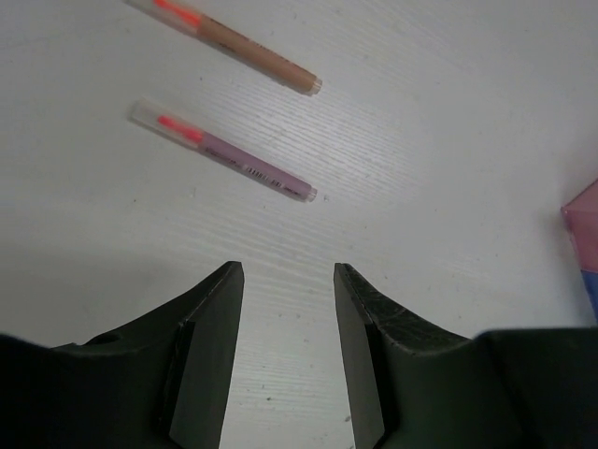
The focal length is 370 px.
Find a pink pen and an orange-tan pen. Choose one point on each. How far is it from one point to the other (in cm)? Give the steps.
Pink pen: at (150, 116), depth ≈ 20.9 cm
Orange-tan pen: at (177, 14), depth ≈ 20.4 cm
Offset across the image ≈ 5.9 cm
Depth offset = 20.9 - 20.4 = 0.5 cm
Total distance = sqrt(offset across the image^2 + depth offset^2) = sqrt(5.9^2 + 0.5^2) = 5.9 cm
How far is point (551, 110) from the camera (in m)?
0.320
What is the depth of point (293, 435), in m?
0.268
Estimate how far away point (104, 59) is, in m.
0.198
